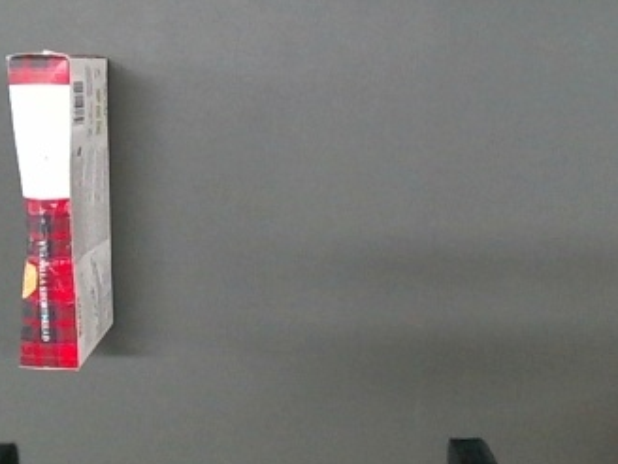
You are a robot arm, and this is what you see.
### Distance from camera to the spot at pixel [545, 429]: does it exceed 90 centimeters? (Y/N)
N

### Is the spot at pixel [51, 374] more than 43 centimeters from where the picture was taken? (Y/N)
Y

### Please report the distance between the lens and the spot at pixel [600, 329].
The camera is 58.9 centimeters from the spot at pixel [600, 329].

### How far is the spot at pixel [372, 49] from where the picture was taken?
Roughly 53.5 centimeters.

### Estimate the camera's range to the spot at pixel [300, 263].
57.2 centimeters.

